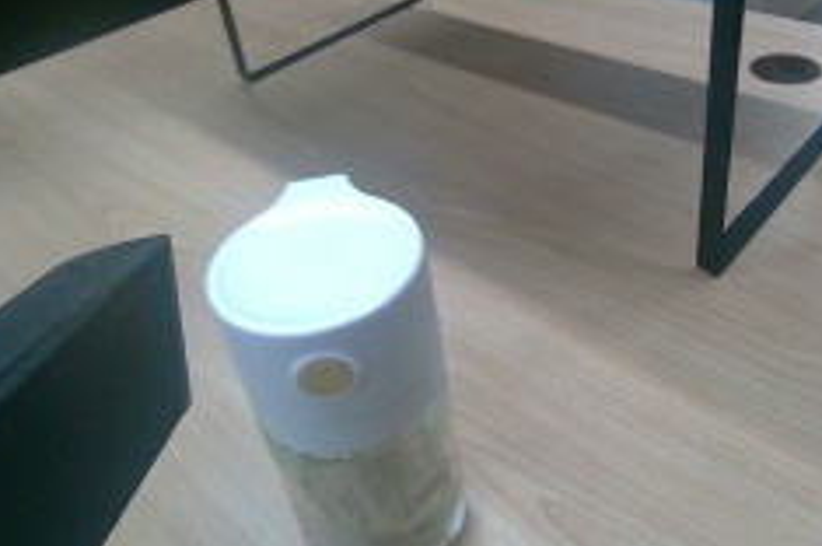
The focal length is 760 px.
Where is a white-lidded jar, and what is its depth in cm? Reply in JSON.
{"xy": [316, 274], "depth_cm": 23.1}
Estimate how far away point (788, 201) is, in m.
0.49
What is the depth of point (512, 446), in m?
0.35
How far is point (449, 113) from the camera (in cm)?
63.2
